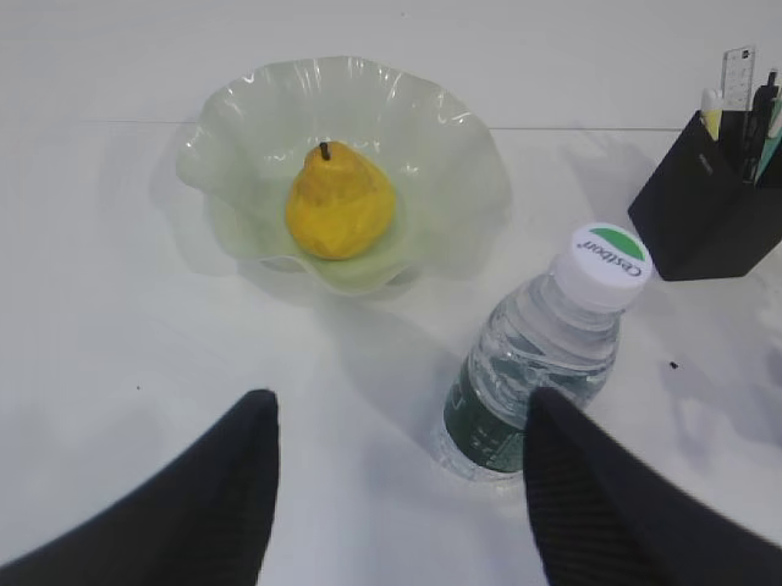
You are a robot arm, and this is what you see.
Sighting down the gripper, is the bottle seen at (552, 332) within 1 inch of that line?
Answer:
No.
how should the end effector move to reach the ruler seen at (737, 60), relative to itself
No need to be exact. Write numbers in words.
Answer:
Nine inches to the right; two inches up; thirteen inches forward.
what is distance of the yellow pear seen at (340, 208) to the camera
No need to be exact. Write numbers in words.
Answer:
Fifteen inches.
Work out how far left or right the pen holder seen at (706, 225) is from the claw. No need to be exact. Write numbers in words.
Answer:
Eight inches to the right.
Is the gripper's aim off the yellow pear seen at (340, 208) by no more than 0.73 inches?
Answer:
No.
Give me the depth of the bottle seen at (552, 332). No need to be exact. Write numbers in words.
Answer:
Nine inches.
